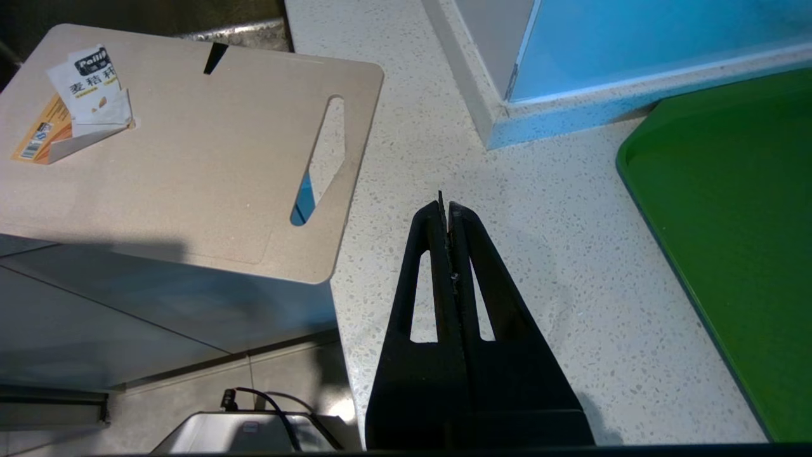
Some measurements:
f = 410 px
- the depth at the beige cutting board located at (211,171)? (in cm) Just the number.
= 38.1
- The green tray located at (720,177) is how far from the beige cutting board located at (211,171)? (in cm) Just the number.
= 48.1
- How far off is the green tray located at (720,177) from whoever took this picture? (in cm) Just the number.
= 39.0
